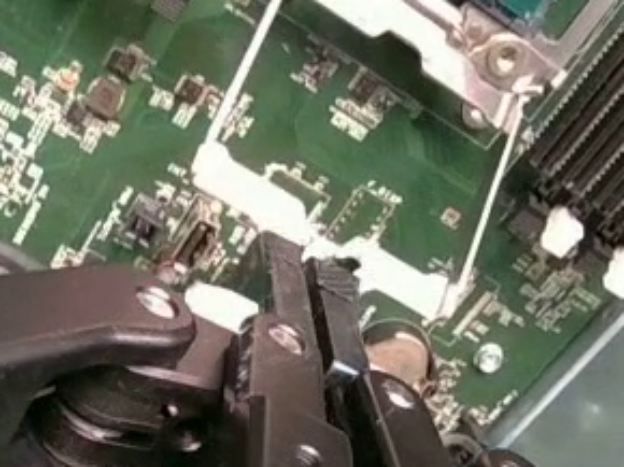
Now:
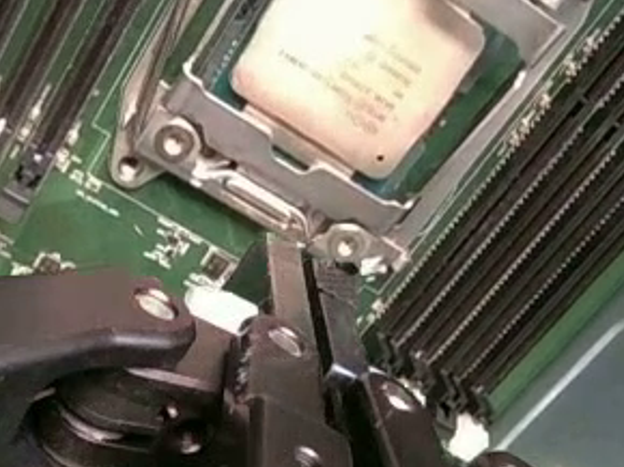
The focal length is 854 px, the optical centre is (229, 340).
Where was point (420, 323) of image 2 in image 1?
[575, 150]
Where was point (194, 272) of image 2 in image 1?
[341, 97]
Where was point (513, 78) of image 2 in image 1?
out of view
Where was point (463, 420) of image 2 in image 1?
[619, 252]
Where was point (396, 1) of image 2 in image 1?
out of view
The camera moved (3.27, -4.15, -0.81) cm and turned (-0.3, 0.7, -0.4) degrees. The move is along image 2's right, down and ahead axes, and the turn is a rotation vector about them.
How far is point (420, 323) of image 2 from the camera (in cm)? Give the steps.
Same point in image 1: (575, 150)
Lens distortion: small
Without the rotation = (575, 150) rotated by (0.3, -0.7, 0.4) degrees = (565, 149)
Shift in y = 149 − 323 = -174 px
Pixels from centre = 149 − 340 = -191 px
Depth = (focal length × move down − pixels from centre × move ahead) / shift = (854 × (-4.15) − (-191) × (-0.81)) / (-174) = (-3544.1 − 154.71) / (-174) = -3698.81 / (-174) = 21.3 cm
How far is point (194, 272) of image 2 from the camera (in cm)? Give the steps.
Same point in image 1: (341, 97)
Lens distortion: small
Without the rotation = (341, 97) rotated by (0.3, -0.7, 0.4) degrees = (332, 93)
Shift in y = 93 − 272 = -179 px
Pixels from centre = 93 − 340 = -247 px
Depth = (focal length × move down − pixels from centre × move ahead) / shift = (854 × (-4.15) − (-247) × (-0.81)) / (-179) = (-3544.1 − 200.07) / (-179) = -3744.17 / (-179) = 20.9 cm
